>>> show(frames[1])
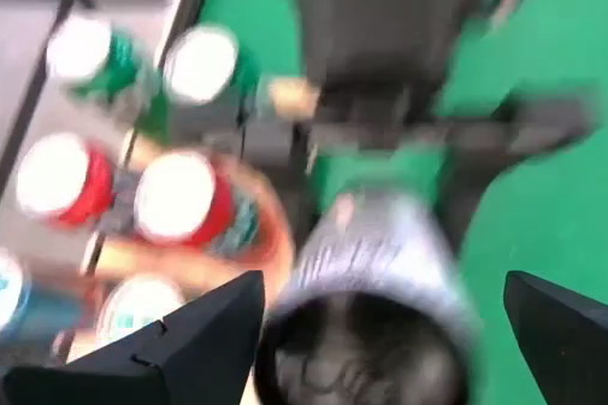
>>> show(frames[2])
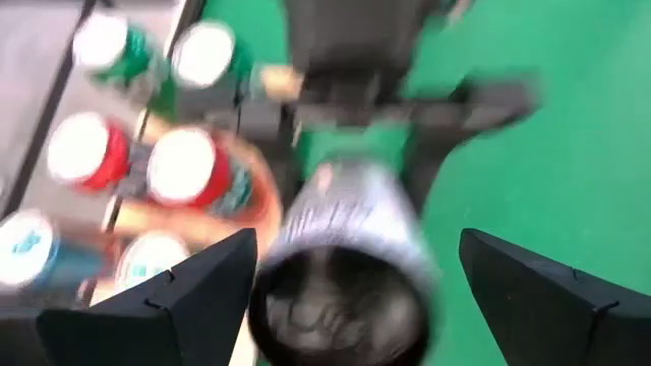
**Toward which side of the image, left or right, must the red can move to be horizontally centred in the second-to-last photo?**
right

